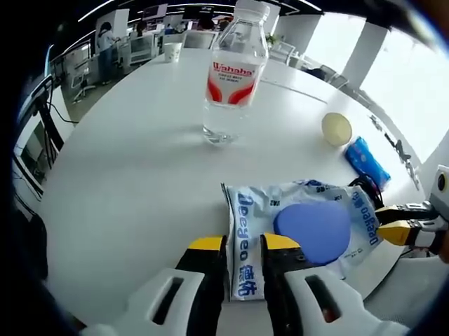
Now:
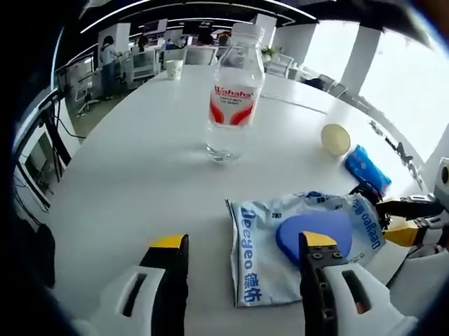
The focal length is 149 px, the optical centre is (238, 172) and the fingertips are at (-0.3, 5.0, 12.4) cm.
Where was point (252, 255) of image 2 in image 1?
[248, 245]
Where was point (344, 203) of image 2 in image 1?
[344, 194]
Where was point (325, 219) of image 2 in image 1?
[324, 210]
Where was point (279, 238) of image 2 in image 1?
[277, 227]
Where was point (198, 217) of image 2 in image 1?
[193, 204]
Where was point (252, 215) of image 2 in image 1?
[250, 202]
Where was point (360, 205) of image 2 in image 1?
[359, 198]
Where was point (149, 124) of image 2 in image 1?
[143, 106]
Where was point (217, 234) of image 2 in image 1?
[211, 222]
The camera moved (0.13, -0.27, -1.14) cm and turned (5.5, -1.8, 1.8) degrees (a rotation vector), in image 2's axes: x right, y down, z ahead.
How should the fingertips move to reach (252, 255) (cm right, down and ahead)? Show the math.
Match in image 1: (248, 245)
Lens distortion: too large to triangulate
Depth by eye ≈ 12.0 cm
Right of the camera ≈ 1.3 cm
Down from the camera ≈ 7.5 cm
From the fingertips = (right, down, depth) - fingertips = (1.3, 7.5, 12.0) - (-0.3, 5.0, 12.4) = (1.6, 2.5, -0.4) cm
If I closed now, would that point be between the fingertips? no
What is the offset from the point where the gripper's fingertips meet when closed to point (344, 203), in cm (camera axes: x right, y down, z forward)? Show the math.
Match in image 1: (344, 194)
Lens distortion: too large to triangulate
Depth by eye ≈ 17.7 cm
Right of the camera ≈ 15.8 cm
Down from the camera ≈ 4.5 cm
From the fingertips = (right, down, depth) - fingertips = (15.8, 4.5, 17.7) - (-0.3, 5.0, 12.4) = (16.1, -0.5, 5.3) cm
If I closed now, would that point be between the fingertips? no
